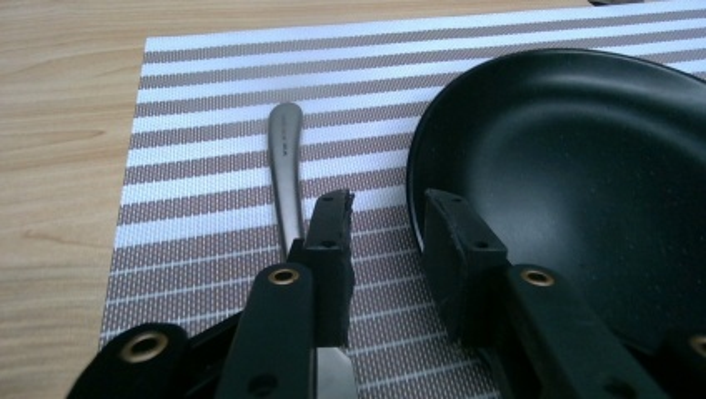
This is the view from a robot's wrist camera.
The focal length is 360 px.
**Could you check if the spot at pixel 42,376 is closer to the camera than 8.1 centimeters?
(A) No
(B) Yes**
(A) No

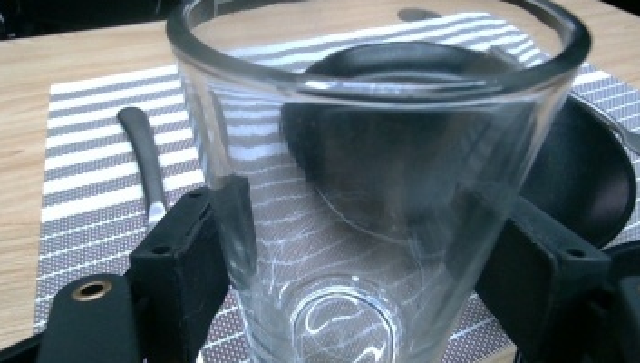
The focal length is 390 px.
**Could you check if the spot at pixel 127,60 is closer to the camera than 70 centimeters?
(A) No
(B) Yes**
(B) Yes

